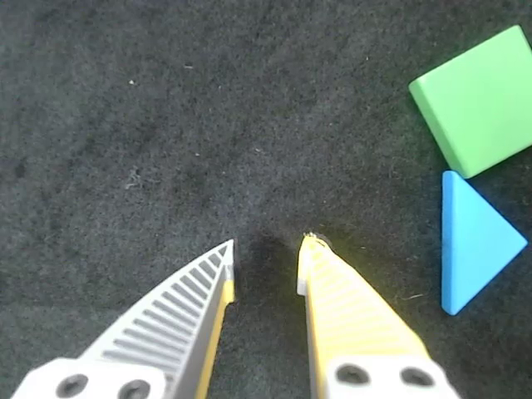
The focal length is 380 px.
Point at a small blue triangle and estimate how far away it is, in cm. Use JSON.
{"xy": [480, 243], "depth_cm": 12.1}
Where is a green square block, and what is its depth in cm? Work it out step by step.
Pixel: (474, 100)
Edge pixels: (462, 54), (514, 153)
Span in pixels = sqrt((514 - 462)^2 + (153 - 54)^2) = 112 px
Physical span: about 3.4 cm
Depth = focal length * physical span / span in pixels = 380 * 3.4 / 112 = 11.5 cm
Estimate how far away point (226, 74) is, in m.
0.126
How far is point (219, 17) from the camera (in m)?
0.124
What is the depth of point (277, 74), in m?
0.125
